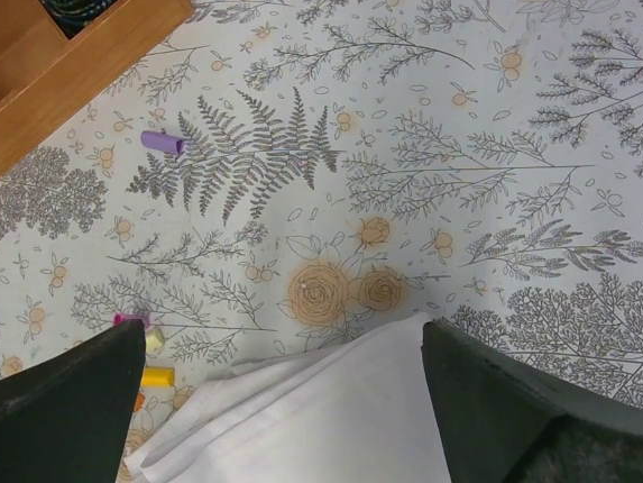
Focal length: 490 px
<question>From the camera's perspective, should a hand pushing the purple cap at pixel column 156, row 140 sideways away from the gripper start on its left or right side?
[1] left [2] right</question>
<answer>2</answer>
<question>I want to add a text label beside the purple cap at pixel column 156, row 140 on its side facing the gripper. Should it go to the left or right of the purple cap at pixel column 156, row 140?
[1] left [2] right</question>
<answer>2</answer>
